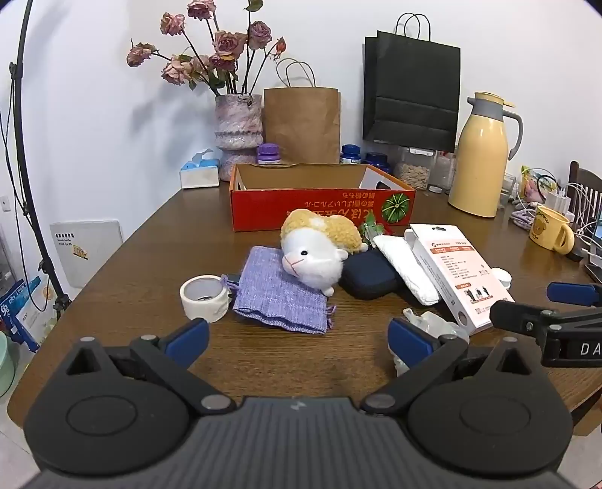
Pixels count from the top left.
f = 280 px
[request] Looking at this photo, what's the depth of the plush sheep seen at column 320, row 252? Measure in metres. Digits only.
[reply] 0.283
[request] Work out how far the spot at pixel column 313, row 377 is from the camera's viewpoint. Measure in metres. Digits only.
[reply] 0.217
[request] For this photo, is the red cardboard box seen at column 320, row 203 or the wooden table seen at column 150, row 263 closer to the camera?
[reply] wooden table
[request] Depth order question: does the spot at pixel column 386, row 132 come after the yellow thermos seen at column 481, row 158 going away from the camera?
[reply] yes
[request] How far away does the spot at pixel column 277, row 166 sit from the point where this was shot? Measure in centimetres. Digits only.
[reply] 63.2
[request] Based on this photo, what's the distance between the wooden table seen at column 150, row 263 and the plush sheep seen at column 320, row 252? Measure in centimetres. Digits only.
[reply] 24.7
